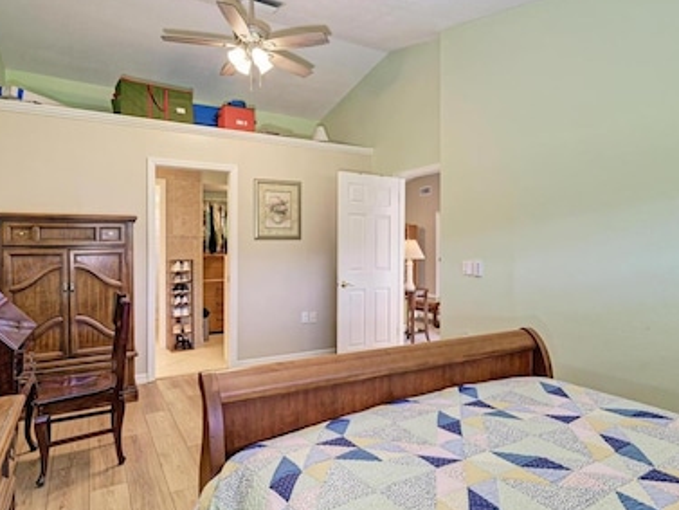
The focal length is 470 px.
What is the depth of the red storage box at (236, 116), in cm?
450.4
